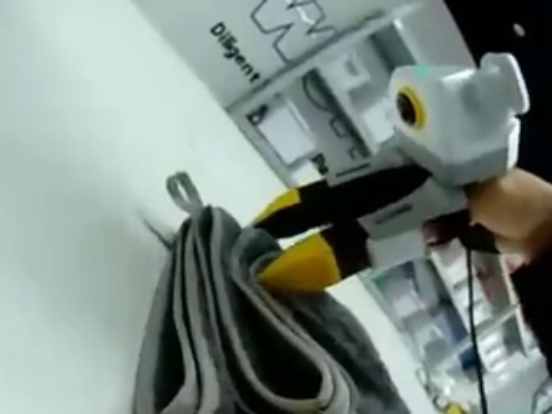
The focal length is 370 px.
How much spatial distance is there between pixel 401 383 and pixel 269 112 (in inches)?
81.29

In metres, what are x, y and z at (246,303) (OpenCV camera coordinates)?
(-0.016, 0.051, 0.193)

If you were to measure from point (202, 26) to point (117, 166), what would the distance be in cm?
256.1

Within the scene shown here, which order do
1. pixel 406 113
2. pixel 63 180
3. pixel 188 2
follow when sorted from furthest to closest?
1. pixel 188 2
2. pixel 406 113
3. pixel 63 180

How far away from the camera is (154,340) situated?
0.160 meters

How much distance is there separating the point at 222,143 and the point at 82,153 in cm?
49.9

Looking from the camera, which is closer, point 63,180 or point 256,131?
point 63,180

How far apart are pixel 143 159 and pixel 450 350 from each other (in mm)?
3936

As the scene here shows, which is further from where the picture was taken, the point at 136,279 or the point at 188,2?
the point at 188,2

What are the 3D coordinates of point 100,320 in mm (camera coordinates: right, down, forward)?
(-80, 47, 147)

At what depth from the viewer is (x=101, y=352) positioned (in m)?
0.134

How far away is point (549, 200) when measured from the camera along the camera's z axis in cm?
22.2

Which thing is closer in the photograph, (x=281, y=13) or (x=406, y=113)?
(x=406, y=113)

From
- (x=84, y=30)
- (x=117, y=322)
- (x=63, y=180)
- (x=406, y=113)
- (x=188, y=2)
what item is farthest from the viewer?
(x=188, y=2)

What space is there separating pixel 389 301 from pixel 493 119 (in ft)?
10.463

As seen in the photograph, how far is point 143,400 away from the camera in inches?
4.82

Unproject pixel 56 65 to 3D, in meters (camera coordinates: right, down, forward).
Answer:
(-0.193, -0.131, 0.265)

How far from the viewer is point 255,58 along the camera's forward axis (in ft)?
8.531

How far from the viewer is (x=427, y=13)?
257.0 cm

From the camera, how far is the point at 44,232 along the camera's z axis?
0.150m

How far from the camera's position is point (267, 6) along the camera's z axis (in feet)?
8.021

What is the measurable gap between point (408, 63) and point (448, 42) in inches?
32.75

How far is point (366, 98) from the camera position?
2.289 metres
